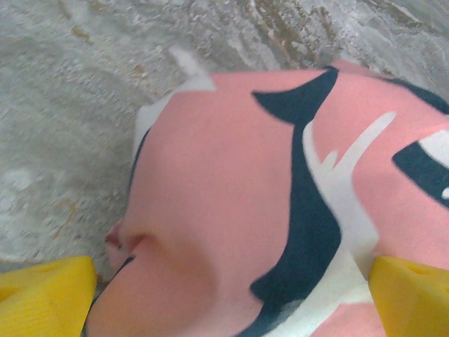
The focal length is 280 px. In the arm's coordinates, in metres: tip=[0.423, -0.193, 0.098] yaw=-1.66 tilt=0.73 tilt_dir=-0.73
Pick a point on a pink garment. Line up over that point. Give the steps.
Pink garment: pixel (267, 172)
Where the gripper would land: (231, 272)
Gap right in the picture ≈ 0.008 m
Gap up in the picture ≈ 0.034 m
Picture right, in the arm's axes = (cos(yaw), sin(yaw)) = (cos(-1.66), sin(-1.66)) = (-0.089, -0.996)
Picture up, in the arm's axes = (-sin(yaw), cos(yaw)) = (0.996, -0.089)
Move = gap right × picture right + gap up × picture up = 0.008 × (-0.089, -0.996) + 0.034 × (0.996, -0.089) = (0.033, -0.011) m
Target = tip + move = (0.423, -0.193) + (0.033, -0.011) = (0.456, -0.204) m
Length of the move = √(0.033² + (-0.011)²) = 0.035 m
Already lined up (within 0.02 m)? 0.035 ≥ 0.02, so no
